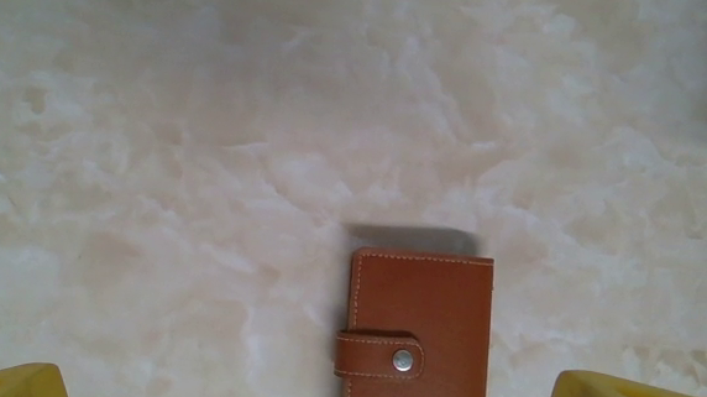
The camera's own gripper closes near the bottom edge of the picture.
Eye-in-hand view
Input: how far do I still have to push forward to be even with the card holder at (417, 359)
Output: About 10.9 cm
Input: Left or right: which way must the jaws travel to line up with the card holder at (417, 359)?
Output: Right
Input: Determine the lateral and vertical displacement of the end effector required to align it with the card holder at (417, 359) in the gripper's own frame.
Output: 5.2 cm right, 9.2 cm down
